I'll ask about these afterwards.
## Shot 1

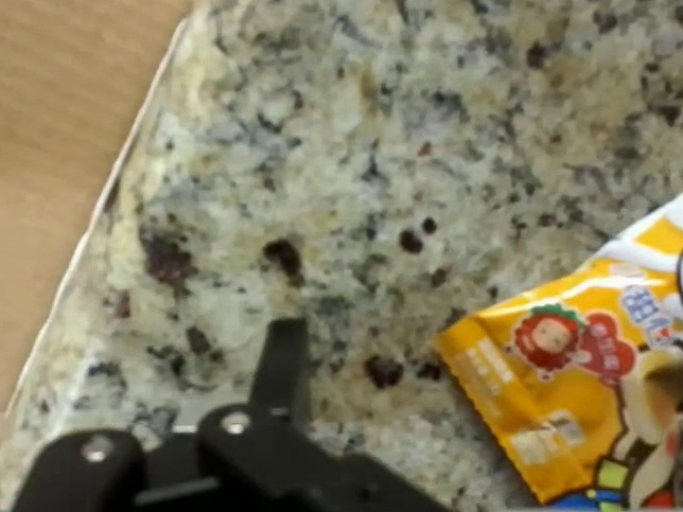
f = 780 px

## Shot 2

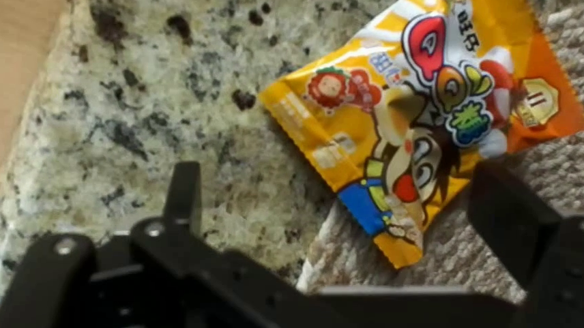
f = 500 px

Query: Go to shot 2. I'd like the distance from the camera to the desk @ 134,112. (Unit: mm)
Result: Depth: 168 millimeters.
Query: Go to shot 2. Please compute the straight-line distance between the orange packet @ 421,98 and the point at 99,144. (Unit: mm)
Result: I get 118 millimeters.
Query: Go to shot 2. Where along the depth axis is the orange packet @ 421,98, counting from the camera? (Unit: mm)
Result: 191 millimeters or so.
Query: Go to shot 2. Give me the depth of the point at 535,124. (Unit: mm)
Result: 220 millimeters.
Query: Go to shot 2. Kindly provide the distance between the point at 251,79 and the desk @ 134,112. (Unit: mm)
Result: approx 45 millimeters
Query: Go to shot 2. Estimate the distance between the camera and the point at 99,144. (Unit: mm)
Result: That's 165 millimeters.
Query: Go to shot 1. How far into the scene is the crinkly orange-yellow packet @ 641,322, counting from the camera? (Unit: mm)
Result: Close to 171 millimeters.
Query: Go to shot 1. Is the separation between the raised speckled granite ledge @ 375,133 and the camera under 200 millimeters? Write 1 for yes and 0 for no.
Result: 1
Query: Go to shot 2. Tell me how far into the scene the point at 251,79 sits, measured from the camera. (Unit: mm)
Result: Roughly 185 millimeters from the viewpoint.
